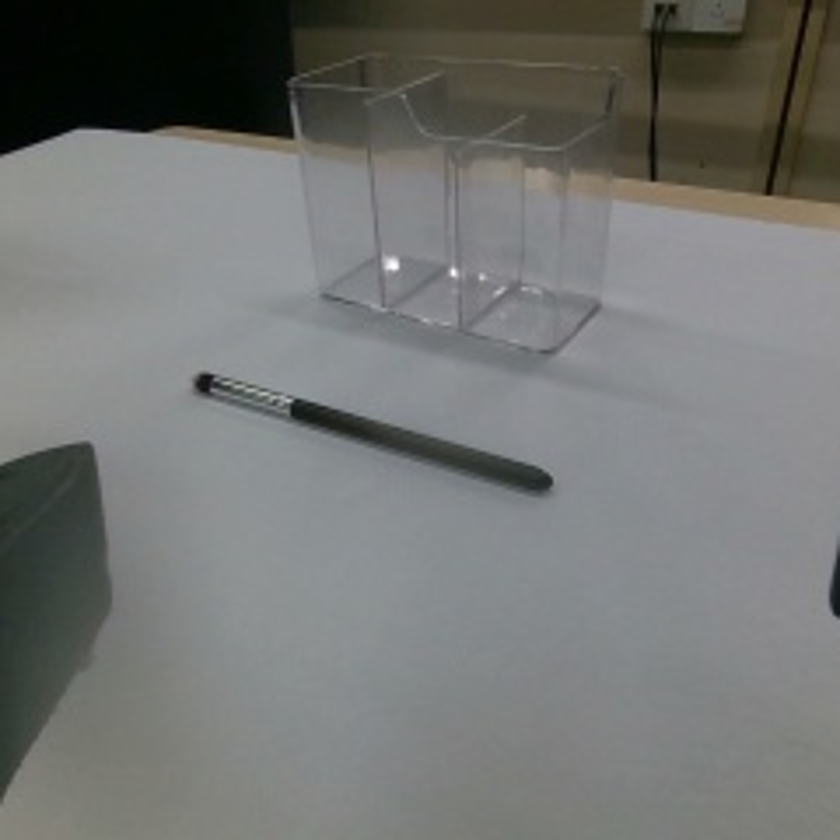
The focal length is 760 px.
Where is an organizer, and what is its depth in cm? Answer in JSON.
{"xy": [456, 148], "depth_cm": 28.5}
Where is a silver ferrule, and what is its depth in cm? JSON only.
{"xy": [229, 390], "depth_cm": 30.4}
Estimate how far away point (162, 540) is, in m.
0.241
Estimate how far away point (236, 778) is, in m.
0.175
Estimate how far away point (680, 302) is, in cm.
34.5
